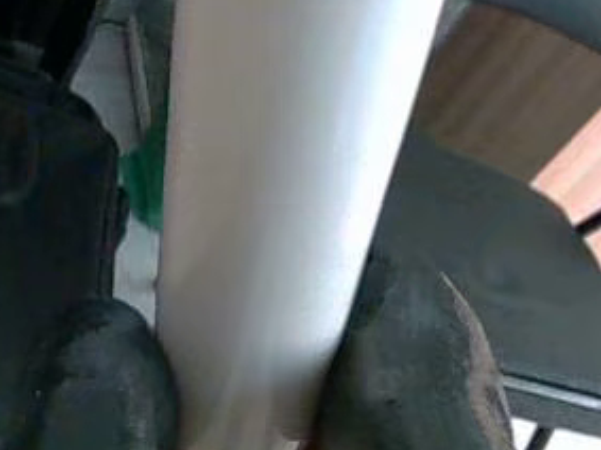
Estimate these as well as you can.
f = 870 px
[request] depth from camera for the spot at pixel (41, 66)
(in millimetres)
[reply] 1120 millimetres
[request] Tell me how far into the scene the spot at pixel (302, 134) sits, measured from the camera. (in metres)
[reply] 0.075 metres
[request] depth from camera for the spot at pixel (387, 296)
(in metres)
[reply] 0.097 metres
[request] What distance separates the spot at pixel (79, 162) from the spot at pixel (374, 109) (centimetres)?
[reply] 94.7 centimetres
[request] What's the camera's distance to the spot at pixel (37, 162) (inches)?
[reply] 37.5 inches
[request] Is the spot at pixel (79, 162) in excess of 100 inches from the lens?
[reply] no
